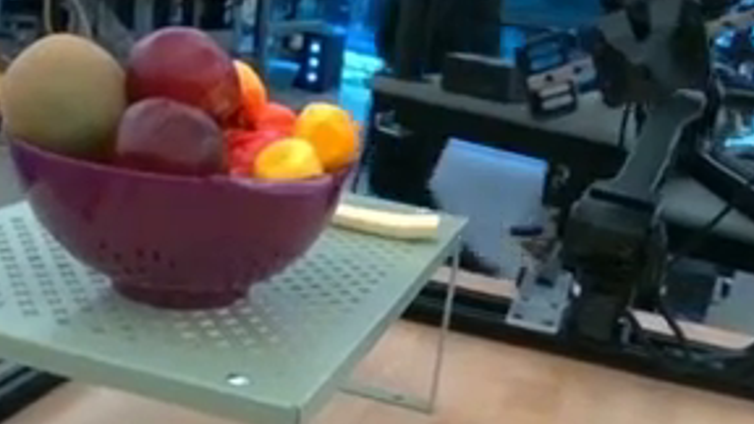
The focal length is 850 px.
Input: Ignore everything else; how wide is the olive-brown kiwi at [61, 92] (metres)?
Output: 0.05
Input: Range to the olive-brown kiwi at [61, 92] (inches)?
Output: 13
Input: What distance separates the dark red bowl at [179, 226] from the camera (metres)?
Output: 0.33
